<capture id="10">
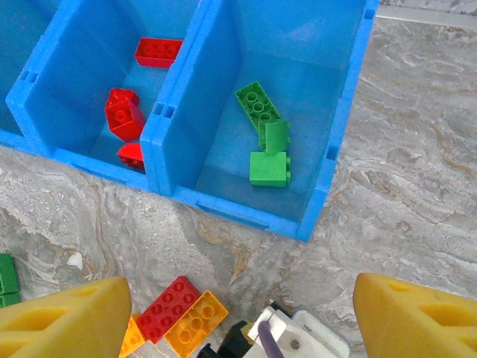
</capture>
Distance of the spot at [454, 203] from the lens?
31 centimetres
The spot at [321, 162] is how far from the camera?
24 centimetres
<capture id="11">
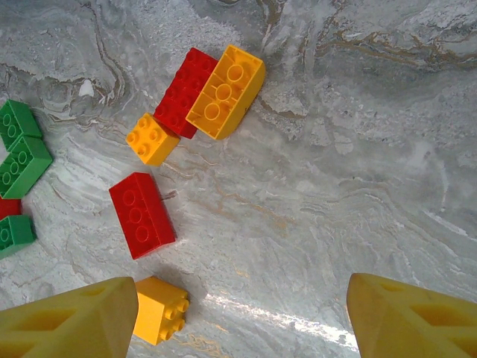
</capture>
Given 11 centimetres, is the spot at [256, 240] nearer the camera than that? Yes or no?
No
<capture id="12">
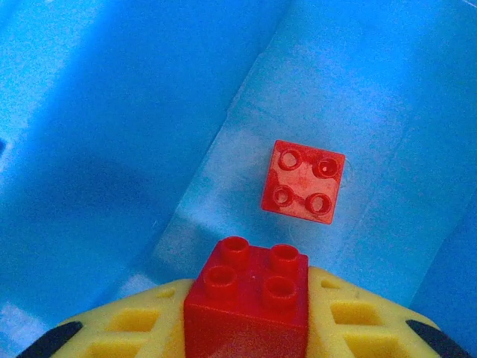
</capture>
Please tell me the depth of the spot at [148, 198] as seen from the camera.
10 centimetres
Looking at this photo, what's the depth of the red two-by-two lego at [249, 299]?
7 centimetres
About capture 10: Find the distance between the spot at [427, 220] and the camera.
31 centimetres
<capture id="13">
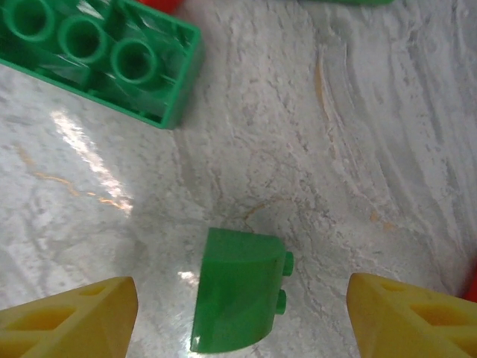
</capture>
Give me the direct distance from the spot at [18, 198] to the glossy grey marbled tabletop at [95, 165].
3 centimetres
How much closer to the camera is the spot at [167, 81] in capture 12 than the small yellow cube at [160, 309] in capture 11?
14 centimetres
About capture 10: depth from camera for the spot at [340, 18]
29 centimetres
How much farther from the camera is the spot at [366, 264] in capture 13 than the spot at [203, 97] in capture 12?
2 centimetres
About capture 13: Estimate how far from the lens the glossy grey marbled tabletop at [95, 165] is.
11 centimetres
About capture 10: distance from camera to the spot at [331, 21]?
30 centimetres
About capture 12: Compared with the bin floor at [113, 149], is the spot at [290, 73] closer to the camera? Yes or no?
No
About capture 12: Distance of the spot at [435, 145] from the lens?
15 centimetres
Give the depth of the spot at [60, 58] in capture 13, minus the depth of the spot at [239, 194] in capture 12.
-5 centimetres
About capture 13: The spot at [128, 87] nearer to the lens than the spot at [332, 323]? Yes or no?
Yes
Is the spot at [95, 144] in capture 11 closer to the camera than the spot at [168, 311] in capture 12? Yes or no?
No
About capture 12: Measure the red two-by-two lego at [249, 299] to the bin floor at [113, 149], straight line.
5 centimetres
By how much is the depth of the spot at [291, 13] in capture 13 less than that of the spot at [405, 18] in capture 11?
8 centimetres
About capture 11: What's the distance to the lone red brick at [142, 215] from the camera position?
23 centimetres
